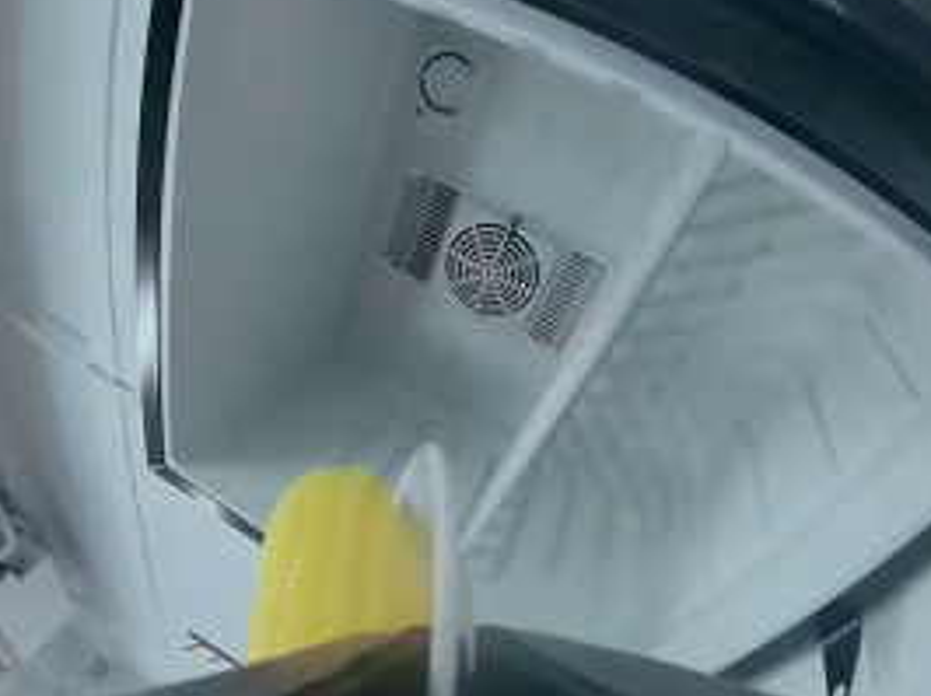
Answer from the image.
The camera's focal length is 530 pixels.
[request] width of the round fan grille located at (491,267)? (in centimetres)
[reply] 7.7 centimetres.
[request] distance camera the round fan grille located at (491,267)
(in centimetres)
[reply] 42.7 centimetres.
